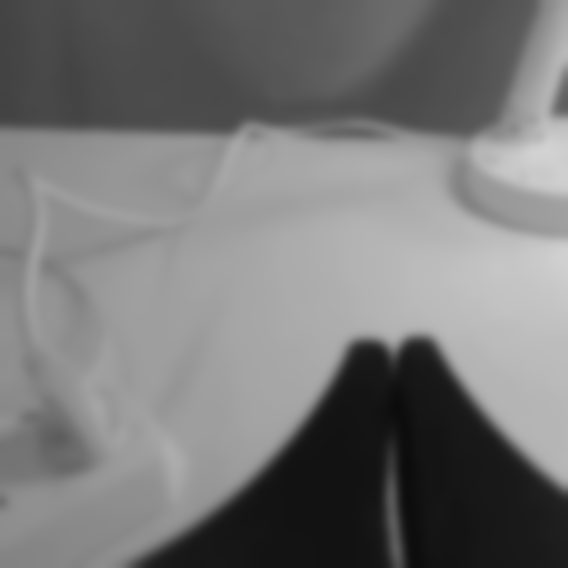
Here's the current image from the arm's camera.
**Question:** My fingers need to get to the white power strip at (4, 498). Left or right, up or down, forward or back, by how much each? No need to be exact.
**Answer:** 15 cm left; 14 cm down; 15 cm forward

